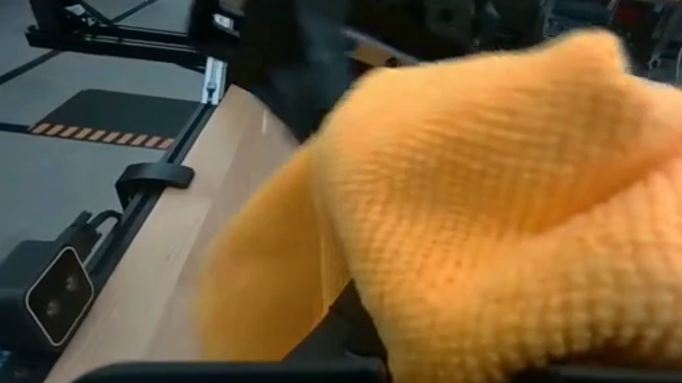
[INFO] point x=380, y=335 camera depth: 6.5 centimetres.
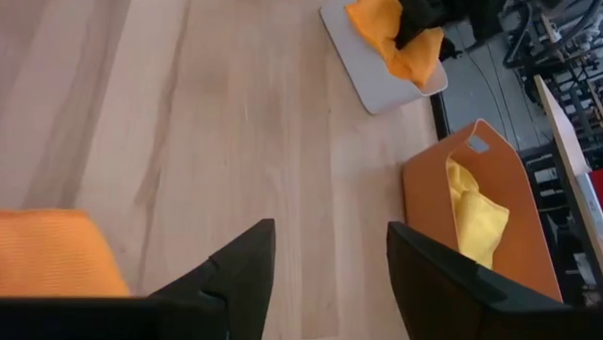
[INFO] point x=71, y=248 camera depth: 17.3 centimetres.
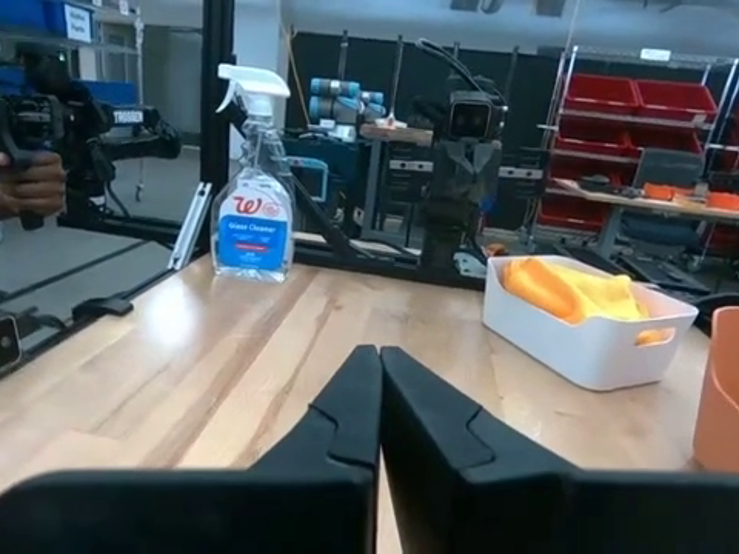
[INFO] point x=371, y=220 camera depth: 280.8 centimetres.
